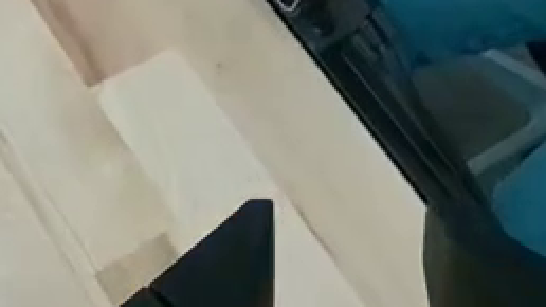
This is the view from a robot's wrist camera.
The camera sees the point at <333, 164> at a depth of 31 cm.
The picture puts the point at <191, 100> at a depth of 31 cm.
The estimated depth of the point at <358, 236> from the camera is 30 cm.
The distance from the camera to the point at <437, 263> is 10 cm.
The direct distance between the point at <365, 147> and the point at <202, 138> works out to 7 cm.
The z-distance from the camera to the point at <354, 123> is 32 cm.
